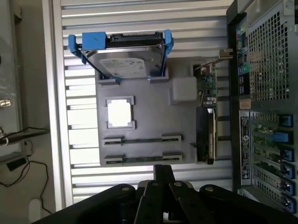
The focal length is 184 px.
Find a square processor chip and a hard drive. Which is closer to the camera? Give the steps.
Square processor chip: at (119, 112), depth ≈ 34.5 cm
Hard drive: at (126, 63), depth ≈ 25.7 cm
Comparison: 25.7 < 34.5
Answer: hard drive
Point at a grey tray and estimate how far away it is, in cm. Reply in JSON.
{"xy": [153, 117], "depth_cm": 35.7}
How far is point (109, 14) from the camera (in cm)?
36.6
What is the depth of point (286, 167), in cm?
22.2
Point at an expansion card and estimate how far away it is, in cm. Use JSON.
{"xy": [207, 121], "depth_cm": 28.5}
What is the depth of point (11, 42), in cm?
109.3
